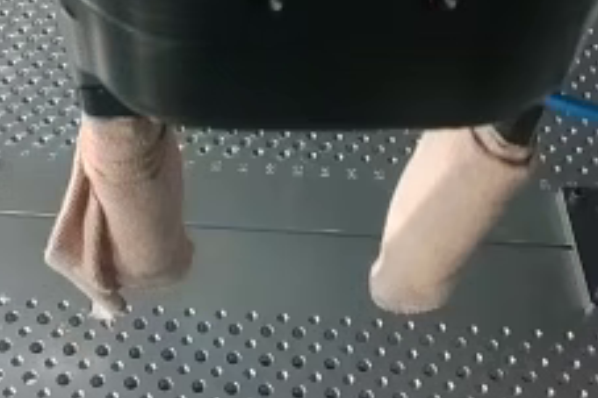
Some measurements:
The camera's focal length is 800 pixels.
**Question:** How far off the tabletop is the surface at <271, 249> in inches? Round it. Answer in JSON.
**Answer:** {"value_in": 0}

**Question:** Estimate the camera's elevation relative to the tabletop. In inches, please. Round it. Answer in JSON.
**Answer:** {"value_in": 18}

